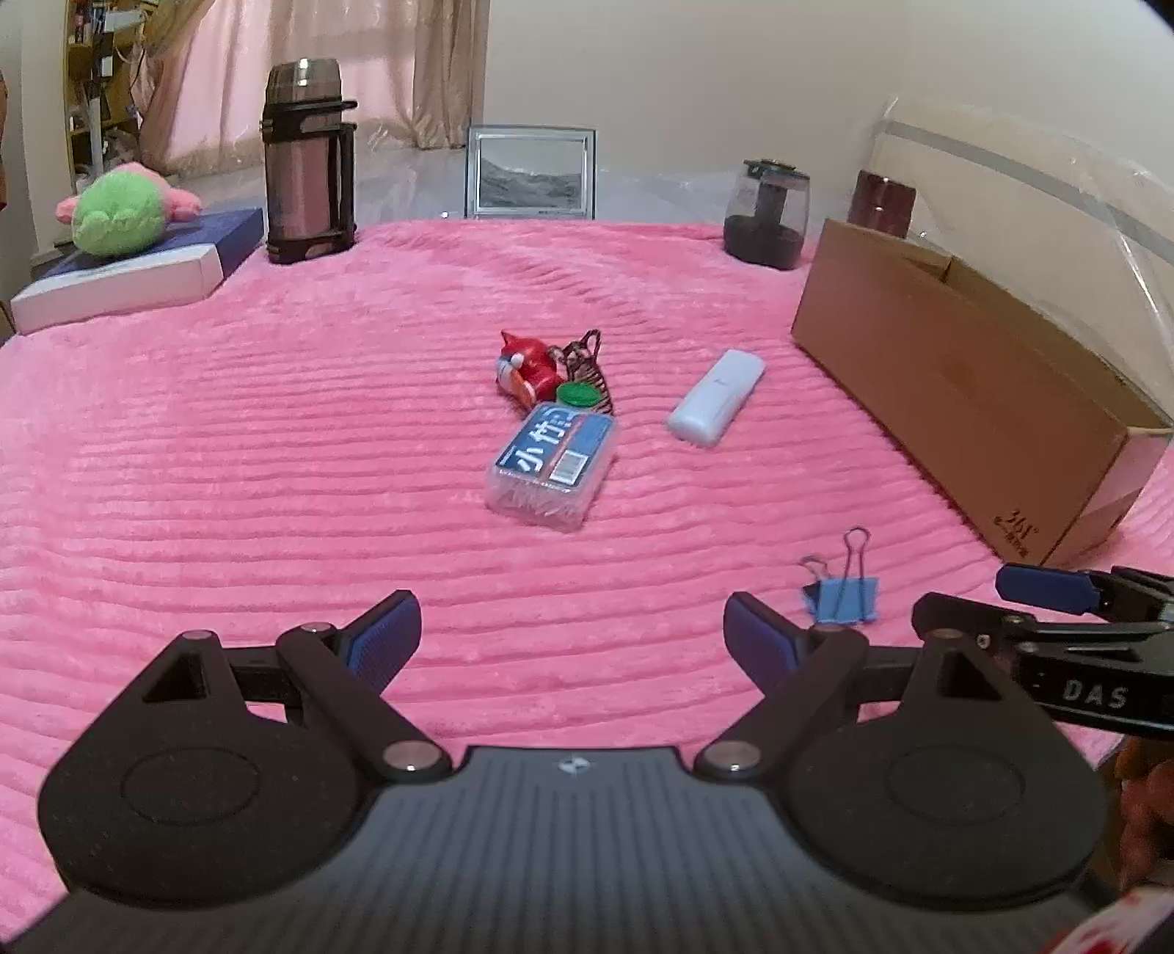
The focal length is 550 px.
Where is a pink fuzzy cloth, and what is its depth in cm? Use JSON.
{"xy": [250, 461], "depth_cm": 32.3}
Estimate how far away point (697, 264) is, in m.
0.672
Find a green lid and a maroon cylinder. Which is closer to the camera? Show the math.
Green lid: at (572, 392), depth ≈ 36.8 cm
Maroon cylinder: at (882, 203), depth ≈ 73.5 cm
Comparison: 36.8 < 73.5
Answer: green lid
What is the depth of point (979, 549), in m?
0.299
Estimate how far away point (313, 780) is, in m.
0.053
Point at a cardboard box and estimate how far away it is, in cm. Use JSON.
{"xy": [1029, 432], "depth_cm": 26.0}
